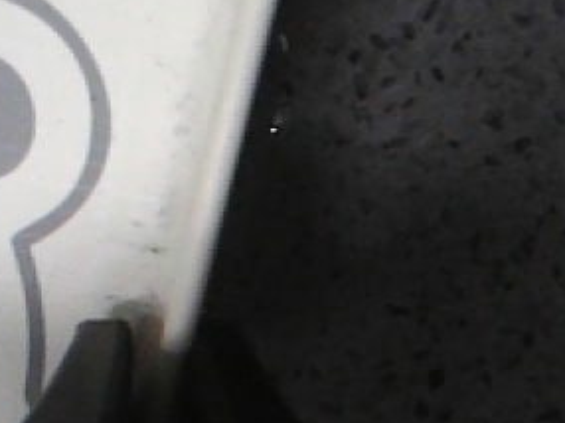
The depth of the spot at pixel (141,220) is 11.7 cm.
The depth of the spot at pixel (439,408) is 13.0 cm.
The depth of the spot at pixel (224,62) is 11.1 cm.
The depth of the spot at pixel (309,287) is 12.9 cm.
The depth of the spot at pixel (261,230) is 12.8 cm.
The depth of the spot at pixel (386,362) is 12.9 cm.
